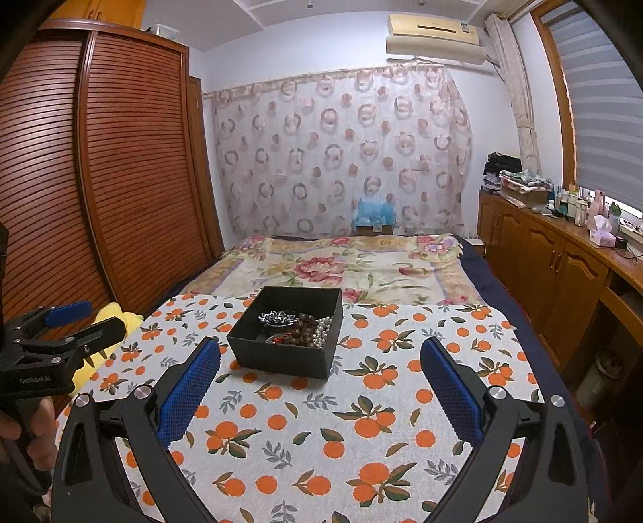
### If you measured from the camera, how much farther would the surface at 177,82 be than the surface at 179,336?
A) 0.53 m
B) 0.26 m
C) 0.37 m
A

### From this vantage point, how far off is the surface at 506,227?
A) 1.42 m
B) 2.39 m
A

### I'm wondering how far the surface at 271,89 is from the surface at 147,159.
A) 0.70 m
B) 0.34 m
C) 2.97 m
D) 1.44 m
D

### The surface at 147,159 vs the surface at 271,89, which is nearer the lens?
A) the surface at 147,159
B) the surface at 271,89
A

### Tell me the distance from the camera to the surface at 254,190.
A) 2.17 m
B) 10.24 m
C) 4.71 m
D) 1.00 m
A

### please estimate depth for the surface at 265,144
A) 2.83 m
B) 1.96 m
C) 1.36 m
B

